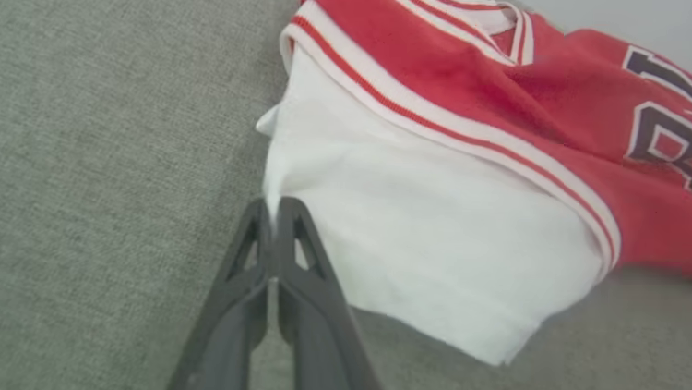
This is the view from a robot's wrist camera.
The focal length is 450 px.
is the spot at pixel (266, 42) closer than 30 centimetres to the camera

yes

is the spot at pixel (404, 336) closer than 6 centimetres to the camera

no

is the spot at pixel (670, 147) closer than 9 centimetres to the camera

no

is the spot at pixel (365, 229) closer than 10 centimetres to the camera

no

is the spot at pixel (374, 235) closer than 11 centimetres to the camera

no

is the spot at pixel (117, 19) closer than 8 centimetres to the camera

no

